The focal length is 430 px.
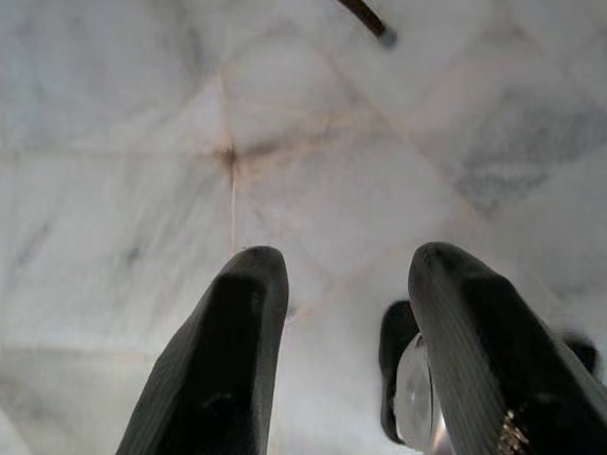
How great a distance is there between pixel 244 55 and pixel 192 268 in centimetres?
35.1

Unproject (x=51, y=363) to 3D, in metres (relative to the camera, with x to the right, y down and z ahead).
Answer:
(-0.389, 0.211, 0.679)

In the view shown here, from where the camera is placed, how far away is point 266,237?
2.188 ft

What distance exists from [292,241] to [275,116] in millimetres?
200

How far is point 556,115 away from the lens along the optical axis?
0.654 m

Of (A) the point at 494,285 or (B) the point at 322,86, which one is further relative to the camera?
(B) the point at 322,86

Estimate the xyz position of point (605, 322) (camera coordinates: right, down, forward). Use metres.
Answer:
(0.431, 0.136, 0.601)

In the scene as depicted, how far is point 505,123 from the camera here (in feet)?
2.151

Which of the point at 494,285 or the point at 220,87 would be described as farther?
the point at 220,87

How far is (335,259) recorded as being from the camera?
0.652 meters

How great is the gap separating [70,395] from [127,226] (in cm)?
27.1

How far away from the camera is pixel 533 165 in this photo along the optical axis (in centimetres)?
64.2

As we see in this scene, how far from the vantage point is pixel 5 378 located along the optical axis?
68.3 centimetres

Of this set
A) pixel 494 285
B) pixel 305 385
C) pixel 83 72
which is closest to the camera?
pixel 494 285

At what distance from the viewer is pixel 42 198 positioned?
712 mm

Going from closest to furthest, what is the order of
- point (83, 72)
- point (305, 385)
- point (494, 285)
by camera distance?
point (494, 285) → point (305, 385) → point (83, 72)

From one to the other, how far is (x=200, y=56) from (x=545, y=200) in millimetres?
586

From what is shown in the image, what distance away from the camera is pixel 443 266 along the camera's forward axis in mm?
83

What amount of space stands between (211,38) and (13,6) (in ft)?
1.443

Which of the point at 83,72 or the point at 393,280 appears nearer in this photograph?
the point at 393,280

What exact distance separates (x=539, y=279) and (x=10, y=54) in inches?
39.36

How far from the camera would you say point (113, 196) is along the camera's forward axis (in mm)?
700

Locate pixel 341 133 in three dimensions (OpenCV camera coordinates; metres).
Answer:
(0.060, -0.146, 0.675)
